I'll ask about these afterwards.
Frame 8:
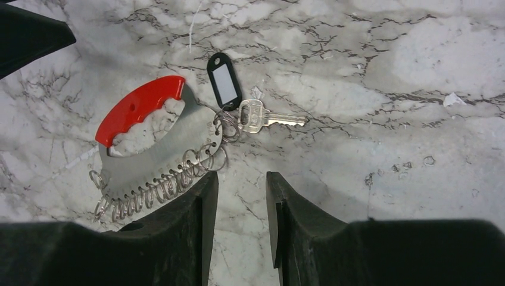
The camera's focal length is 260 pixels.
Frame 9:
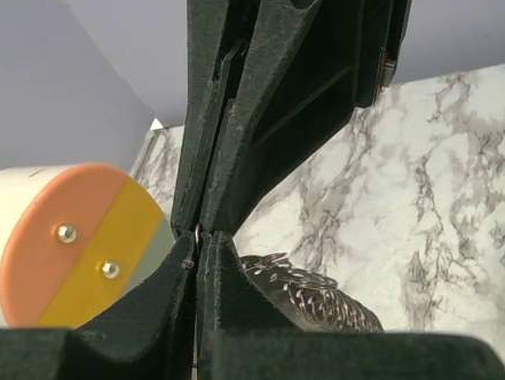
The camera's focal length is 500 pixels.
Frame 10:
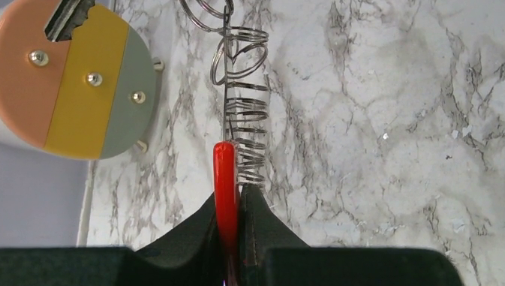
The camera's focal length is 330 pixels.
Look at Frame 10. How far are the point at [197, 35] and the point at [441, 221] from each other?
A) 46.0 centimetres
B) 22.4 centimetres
A)
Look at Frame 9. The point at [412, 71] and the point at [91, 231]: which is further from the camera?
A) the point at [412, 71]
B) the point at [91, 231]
A)
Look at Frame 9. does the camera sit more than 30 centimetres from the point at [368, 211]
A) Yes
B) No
A)
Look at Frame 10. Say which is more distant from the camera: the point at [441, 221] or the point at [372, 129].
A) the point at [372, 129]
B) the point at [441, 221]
A)
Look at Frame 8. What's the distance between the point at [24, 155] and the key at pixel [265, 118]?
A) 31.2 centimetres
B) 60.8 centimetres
A)
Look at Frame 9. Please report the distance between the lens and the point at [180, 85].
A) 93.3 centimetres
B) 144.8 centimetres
A)
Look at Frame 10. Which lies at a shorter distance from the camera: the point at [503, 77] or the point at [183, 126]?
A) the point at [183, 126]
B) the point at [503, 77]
B)
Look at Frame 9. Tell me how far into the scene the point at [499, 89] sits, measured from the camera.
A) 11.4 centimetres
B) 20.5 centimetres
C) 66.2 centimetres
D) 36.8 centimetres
C)
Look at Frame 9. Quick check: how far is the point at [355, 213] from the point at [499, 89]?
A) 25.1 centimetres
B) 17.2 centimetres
A)
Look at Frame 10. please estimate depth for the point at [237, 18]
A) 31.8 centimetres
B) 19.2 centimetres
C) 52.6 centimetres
C)
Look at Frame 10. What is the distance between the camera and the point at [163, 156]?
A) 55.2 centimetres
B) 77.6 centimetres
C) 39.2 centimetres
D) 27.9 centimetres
A)
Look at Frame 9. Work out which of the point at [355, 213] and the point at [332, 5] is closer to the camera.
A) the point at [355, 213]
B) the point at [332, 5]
B)
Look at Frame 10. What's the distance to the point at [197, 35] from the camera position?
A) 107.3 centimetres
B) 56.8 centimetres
B)
